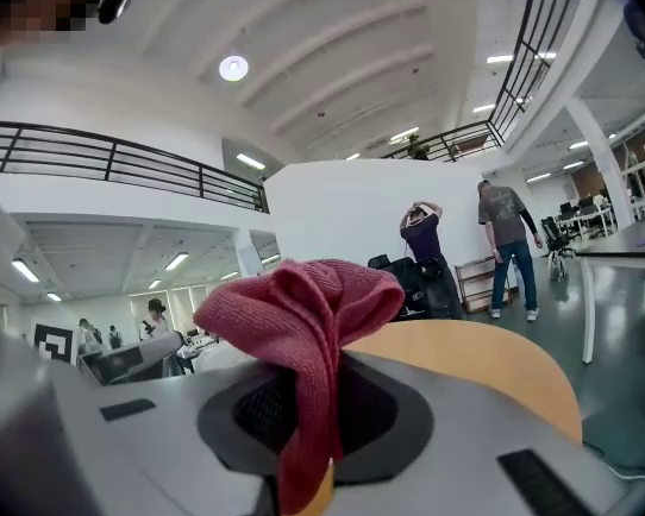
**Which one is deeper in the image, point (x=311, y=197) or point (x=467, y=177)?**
point (x=311, y=197)

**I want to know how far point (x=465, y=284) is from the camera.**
approx. 2.15 m

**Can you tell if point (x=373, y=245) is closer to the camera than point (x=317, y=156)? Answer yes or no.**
yes

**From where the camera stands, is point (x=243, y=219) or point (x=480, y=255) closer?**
point (x=480, y=255)

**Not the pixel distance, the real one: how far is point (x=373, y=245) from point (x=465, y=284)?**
approx. 1.52 m

